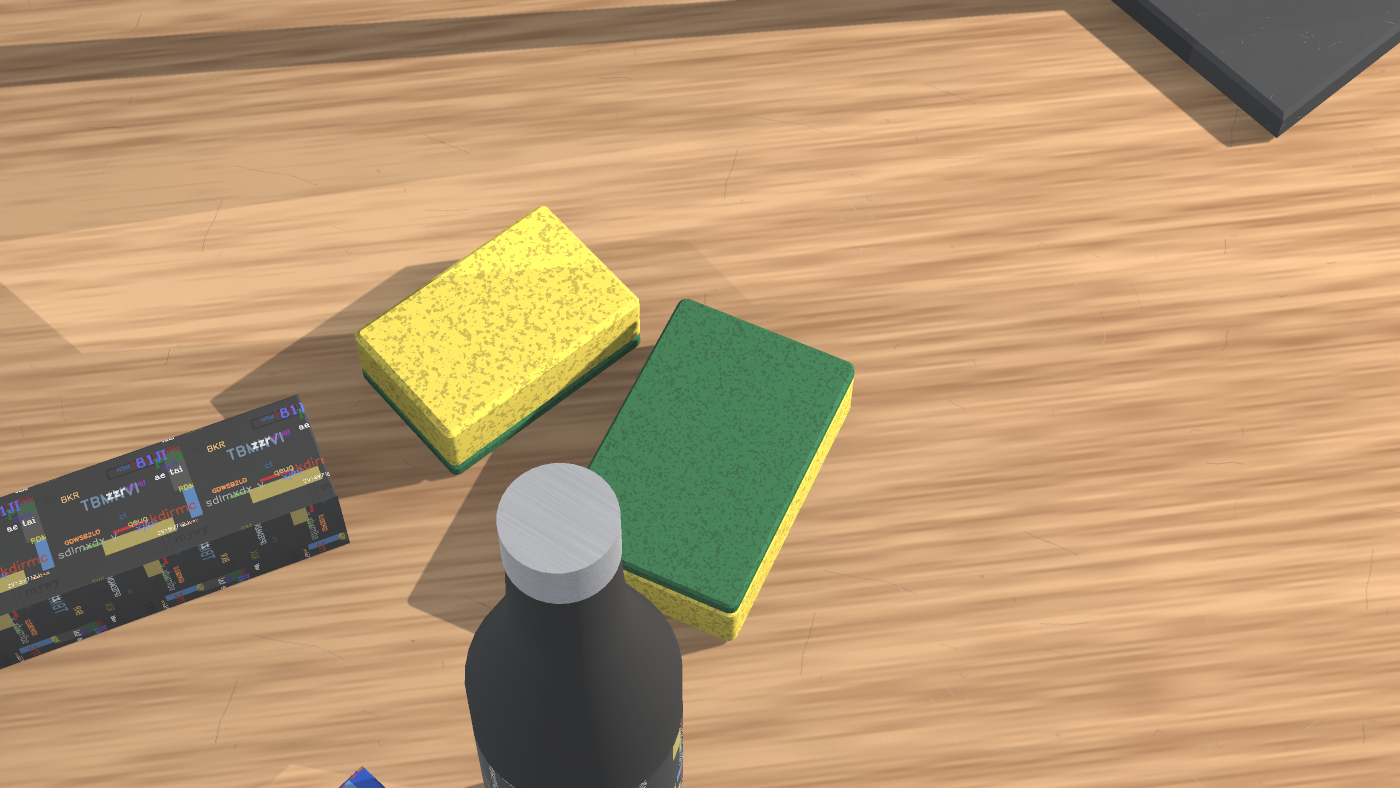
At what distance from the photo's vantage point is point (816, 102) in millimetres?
930

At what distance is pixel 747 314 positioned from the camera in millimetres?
881

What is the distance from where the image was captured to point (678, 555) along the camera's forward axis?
800mm

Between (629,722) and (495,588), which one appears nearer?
(629,722)

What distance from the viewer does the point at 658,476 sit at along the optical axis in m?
0.814

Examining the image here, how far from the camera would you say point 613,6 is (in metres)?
0.953

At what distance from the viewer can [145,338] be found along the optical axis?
2.869ft

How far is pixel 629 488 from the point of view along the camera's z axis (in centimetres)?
81.2

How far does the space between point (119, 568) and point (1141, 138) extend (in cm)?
41.4

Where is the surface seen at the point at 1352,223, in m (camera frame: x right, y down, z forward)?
(0.245, -0.064, 0.903)

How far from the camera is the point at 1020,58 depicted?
0.941 metres

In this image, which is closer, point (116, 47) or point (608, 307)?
point (608, 307)

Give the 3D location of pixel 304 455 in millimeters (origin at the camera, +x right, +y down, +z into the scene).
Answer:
(-133, 21, 809)

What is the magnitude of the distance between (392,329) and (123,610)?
0.133 metres

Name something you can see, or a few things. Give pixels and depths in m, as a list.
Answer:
- sponge [718,460]: 0.818 m

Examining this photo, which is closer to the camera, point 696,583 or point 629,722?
point 629,722

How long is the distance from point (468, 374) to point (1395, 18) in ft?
1.280

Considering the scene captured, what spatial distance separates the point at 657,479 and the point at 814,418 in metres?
0.059
